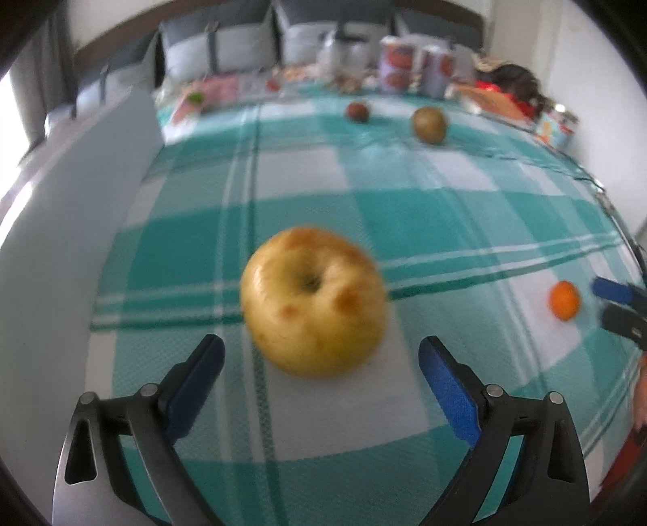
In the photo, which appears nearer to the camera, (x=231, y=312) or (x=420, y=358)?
(x=420, y=358)

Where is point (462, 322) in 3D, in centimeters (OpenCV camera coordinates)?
(8.4, 3.2, 12.8)

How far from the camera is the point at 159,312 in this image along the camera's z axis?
0.13 m

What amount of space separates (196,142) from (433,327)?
1.034ft

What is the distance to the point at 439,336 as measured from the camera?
0.407 ft

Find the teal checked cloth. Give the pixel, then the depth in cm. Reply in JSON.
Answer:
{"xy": [445, 226], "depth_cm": 17.2}

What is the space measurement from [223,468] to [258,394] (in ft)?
0.15

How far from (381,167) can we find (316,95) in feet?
0.79

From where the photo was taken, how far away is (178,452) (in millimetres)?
86

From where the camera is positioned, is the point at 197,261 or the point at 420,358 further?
the point at 197,261

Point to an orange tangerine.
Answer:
(564, 299)

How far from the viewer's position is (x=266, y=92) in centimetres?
30.9

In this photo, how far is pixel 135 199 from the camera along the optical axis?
0.20m

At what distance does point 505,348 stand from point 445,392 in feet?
0.25

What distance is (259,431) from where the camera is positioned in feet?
0.32

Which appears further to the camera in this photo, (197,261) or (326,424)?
(197,261)

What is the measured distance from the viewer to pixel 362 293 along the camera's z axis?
0.292 feet

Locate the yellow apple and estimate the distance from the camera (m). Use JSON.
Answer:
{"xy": [313, 301], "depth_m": 0.088}

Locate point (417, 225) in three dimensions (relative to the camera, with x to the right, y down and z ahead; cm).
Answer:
(7.0, -3.1, 17.2)

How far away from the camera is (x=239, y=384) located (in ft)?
0.36
